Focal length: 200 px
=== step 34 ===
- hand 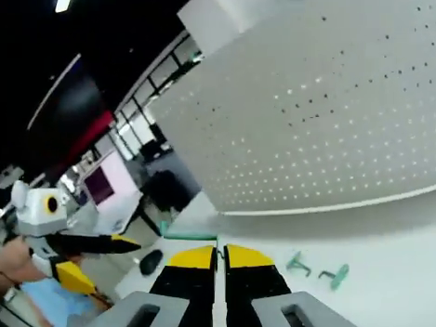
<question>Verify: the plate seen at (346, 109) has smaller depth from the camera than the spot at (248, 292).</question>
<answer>no</answer>
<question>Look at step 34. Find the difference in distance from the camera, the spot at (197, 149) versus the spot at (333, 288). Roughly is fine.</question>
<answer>~10 inches</answer>
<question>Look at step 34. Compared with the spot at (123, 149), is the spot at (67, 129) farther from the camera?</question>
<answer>no</answer>
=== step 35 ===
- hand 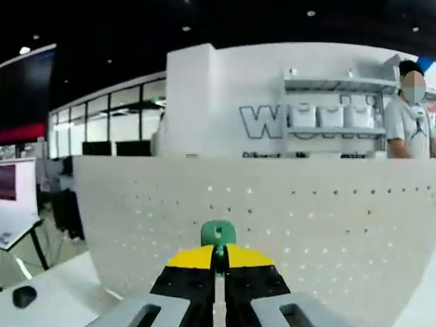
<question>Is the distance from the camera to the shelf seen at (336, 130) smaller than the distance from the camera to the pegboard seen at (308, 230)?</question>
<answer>no</answer>
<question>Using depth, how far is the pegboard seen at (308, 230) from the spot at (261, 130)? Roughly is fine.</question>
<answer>~99 inches</answer>
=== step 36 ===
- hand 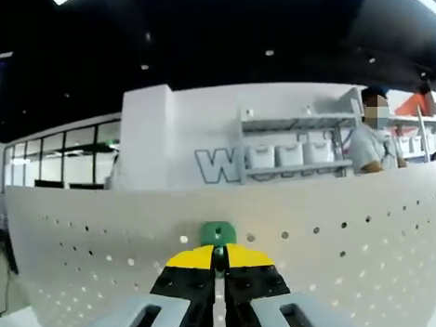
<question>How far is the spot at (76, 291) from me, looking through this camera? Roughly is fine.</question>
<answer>~6 inches</answer>
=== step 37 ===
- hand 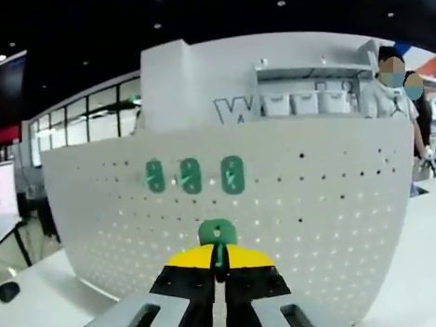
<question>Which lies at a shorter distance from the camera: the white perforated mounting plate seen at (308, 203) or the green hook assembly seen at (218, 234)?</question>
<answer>the green hook assembly</answer>
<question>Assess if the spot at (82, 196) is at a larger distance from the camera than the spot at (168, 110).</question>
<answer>no</answer>
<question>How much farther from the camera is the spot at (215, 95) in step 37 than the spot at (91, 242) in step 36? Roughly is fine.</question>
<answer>100 inches</answer>
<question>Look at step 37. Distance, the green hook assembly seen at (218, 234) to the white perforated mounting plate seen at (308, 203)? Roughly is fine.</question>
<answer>~5 inches</answer>
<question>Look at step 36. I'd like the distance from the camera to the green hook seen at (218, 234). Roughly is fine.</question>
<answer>~5 inches</answer>
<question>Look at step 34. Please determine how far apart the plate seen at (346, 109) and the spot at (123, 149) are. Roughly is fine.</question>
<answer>~248 inches</answer>
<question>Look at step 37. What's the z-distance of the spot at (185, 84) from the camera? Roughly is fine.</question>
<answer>~99 inches</answer>
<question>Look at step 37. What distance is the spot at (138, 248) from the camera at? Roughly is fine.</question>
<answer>~11 inches</answer>
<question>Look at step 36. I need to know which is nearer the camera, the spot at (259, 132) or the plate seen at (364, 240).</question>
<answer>the plate seen at (364, 240)</answer>
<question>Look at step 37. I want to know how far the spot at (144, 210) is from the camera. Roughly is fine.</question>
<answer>~11 inches</answer>
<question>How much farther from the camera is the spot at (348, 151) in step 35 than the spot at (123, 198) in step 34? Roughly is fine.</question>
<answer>54 inches</answer>
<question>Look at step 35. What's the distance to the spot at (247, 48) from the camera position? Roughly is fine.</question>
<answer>~99 inches</answer>
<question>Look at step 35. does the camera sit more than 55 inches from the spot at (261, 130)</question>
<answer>yes</answer>
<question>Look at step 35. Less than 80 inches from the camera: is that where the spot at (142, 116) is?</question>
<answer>no</answer>
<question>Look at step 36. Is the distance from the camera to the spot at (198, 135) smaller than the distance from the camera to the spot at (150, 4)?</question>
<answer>no</answer>
